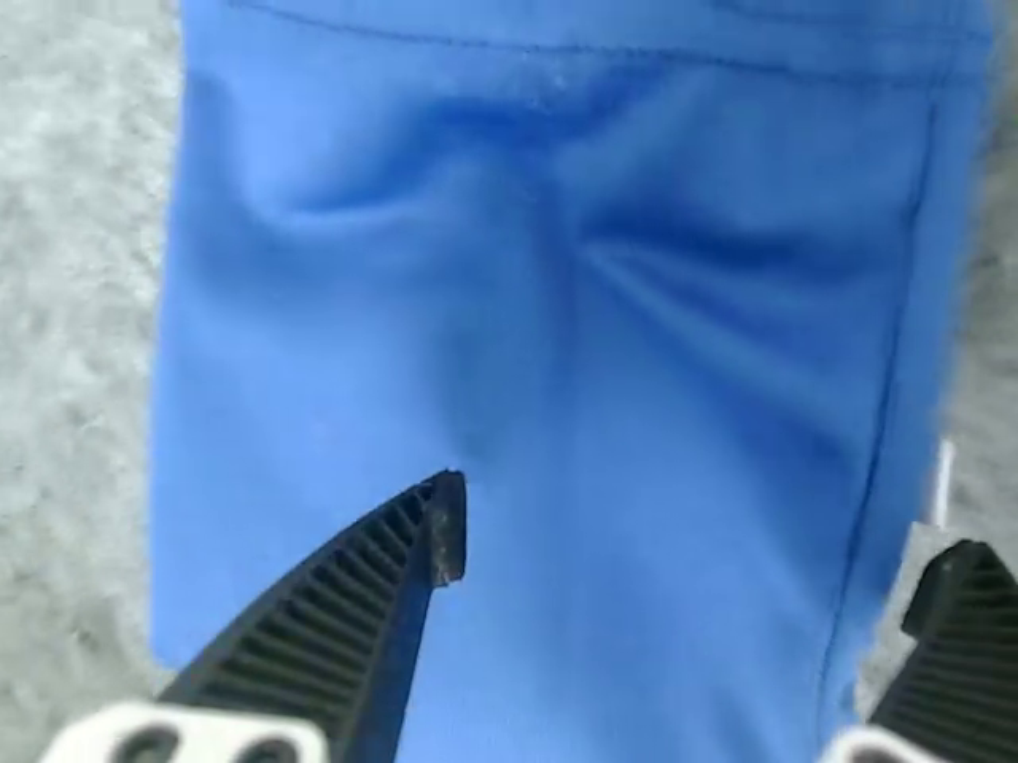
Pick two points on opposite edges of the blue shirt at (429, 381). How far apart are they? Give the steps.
Actual size ≈ 17.6 cm
Endpoints: (153, 381), (942, 381)
Size in pixels = 942 − 153 = 789 px
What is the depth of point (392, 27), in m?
0.154
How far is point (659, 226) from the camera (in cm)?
13.9
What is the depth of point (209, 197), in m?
0.164
